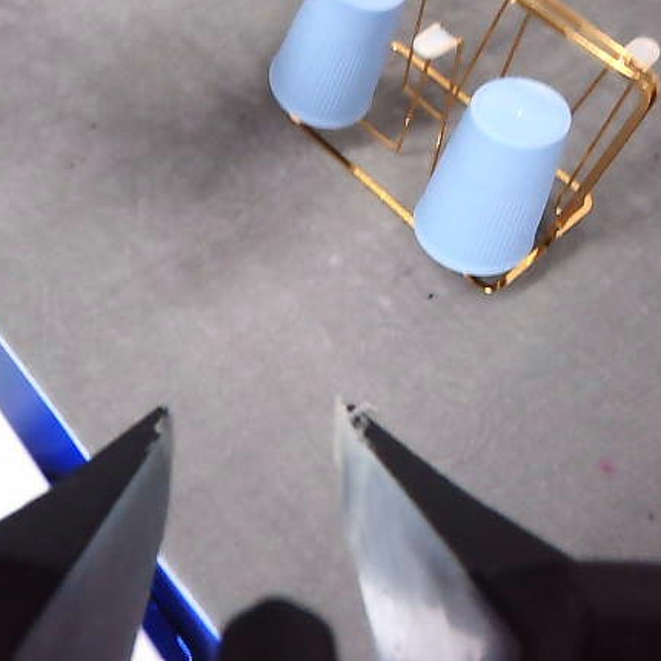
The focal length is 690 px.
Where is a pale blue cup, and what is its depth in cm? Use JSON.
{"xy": [332, 57], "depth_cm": 45.2}
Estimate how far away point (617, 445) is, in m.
0.455
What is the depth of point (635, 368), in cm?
48.0
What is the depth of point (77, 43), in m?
0.596
